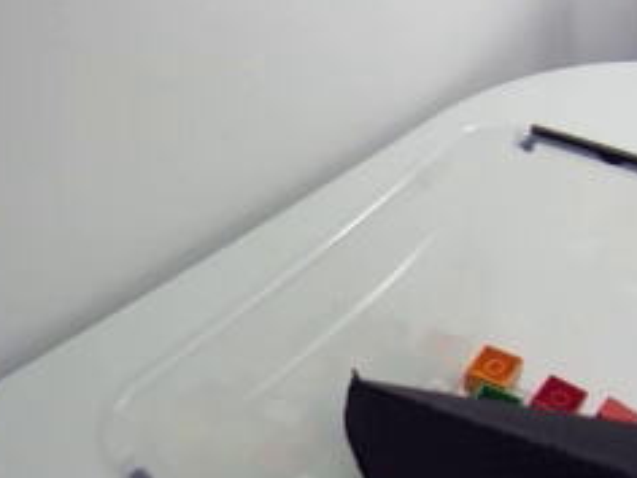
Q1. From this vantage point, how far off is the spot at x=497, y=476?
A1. about 7.4 cm

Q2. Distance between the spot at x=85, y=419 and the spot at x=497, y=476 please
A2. about 42.3 cm

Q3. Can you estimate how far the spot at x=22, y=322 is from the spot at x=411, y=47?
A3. about 53.6 cm

